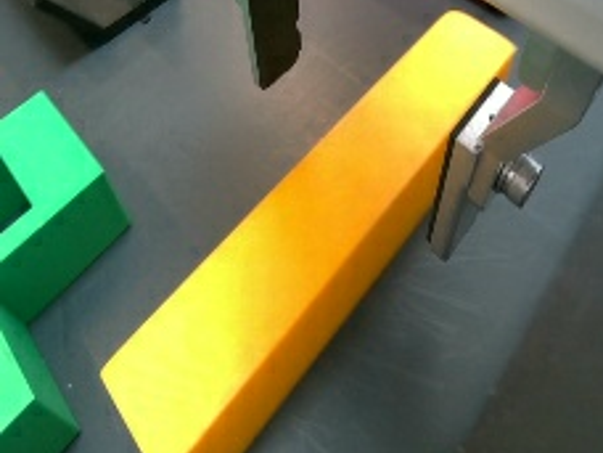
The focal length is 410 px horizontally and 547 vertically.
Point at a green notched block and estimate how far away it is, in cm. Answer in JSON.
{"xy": [59, 210], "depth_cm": 16.9}
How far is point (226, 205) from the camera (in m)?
0.204
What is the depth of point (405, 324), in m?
0.174
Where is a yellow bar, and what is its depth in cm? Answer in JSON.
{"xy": [202, 377], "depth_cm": 12.8}
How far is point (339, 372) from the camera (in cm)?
16.6
